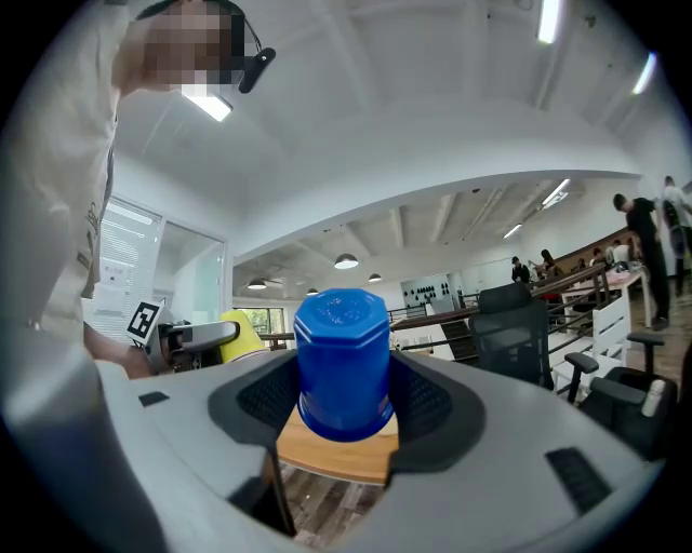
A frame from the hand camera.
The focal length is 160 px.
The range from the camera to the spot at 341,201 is 1.71 meters.
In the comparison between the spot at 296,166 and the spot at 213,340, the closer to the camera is the spot at 213,340.
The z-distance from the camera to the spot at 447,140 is 1.40 meters.
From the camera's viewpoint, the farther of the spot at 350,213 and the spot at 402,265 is the spot at 402,265.
